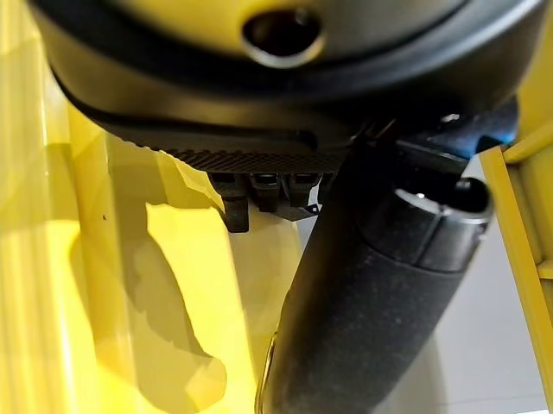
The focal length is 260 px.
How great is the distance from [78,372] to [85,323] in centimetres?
1.4

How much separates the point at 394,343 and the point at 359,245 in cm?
2.6

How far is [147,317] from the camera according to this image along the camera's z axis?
0.097m

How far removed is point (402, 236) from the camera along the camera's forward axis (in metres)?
0.053

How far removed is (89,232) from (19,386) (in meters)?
0.050

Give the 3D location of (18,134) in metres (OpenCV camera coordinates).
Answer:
(-0.091, -0.028, 0.087)

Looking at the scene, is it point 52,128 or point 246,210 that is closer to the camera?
point 52,128

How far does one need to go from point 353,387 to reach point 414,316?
28mm

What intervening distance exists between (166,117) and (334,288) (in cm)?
5.3

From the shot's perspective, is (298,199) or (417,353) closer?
(417,353)

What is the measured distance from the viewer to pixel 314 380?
72 mm

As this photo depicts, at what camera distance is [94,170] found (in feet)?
0.302

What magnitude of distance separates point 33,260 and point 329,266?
91 millimetres

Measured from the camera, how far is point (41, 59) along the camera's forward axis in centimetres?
9.1

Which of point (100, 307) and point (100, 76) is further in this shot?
point (100, 307)

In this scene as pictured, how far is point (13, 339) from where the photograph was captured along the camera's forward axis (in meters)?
0.079

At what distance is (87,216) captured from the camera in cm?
9.0

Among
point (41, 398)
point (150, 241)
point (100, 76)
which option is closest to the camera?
point (100, 76)

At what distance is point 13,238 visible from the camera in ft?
0.271

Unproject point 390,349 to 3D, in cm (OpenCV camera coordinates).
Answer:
(2.4, 3.2, 6.3)

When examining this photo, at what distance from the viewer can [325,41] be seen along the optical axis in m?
0.043

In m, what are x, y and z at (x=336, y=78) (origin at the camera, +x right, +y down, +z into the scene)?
(0.008, -0.025, 0.046)

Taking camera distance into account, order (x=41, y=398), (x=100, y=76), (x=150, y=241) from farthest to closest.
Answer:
(x=150, y=241) > (x=41, y=398) > (x=100, y=76)
